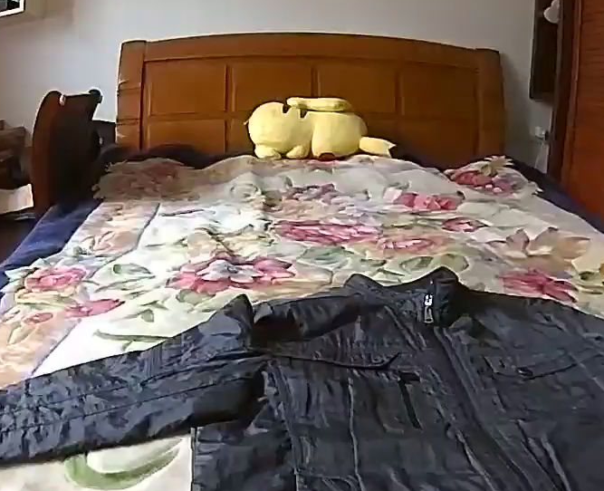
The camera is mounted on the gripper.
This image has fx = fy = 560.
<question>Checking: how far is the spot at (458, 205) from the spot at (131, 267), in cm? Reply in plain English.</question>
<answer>Roughly 84.0 cm in a straight line.</answer>
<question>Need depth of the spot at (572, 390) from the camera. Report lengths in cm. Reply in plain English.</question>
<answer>Around 55.6 cm.</answer>
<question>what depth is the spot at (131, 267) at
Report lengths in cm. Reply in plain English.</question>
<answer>98.7 cm, roughly.</answer>
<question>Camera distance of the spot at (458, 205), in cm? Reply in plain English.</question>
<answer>141.3 cm.</answer>
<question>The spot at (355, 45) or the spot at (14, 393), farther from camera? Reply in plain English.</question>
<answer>The more distant is the spot at (355, 45).</answer>
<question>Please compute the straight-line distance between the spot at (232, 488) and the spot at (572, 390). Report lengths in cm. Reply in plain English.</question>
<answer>Straight line: 39.6 cm.</answer>
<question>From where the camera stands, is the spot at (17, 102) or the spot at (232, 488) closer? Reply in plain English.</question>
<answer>The nearer one is the spot at (232, 488).</answer>
